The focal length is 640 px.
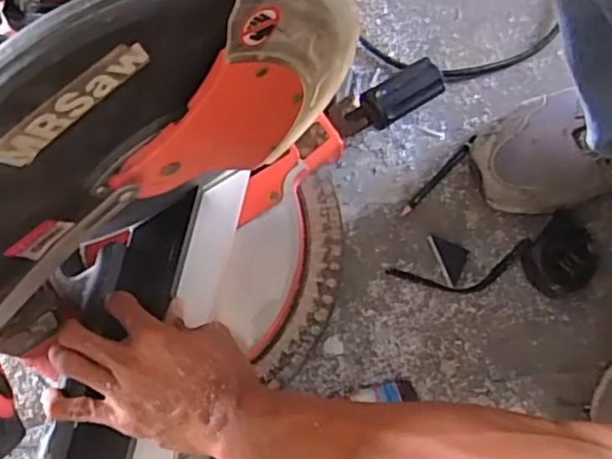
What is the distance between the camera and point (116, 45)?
285 millimetres

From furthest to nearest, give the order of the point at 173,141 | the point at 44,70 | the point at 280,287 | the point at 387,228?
the point at 387,228 > the point at 280,287 > the point at 173,141 > the point at 44,70

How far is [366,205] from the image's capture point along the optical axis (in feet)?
2.031

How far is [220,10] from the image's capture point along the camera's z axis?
30.7 cm

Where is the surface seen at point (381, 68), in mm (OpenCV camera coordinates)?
(76, -163, 646)

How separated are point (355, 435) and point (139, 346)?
0.512 ft

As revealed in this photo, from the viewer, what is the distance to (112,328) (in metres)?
0.469

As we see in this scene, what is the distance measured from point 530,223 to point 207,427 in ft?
1.193

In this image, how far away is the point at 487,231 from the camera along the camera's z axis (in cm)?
61.2

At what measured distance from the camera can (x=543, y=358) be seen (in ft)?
1.917

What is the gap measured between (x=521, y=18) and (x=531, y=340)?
325 mm

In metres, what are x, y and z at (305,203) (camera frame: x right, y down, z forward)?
(0.000, -0.022, 0.562)

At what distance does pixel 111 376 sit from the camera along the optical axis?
0.426 meters

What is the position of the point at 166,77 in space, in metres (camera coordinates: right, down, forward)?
(-0.072, -0.079, 0.331)

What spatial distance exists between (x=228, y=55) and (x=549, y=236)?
38.8cm

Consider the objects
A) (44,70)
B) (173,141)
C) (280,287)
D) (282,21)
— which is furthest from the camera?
(280,287)

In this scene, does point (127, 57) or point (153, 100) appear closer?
point (127, 57)

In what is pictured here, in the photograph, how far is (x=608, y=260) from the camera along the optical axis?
0.602 m

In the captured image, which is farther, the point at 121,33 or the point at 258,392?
the point at 258,392

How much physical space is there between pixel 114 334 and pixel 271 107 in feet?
0.677

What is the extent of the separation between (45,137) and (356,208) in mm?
356

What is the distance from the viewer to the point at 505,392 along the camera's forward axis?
0.578 m

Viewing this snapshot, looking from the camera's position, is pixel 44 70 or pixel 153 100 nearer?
pixel 44 70
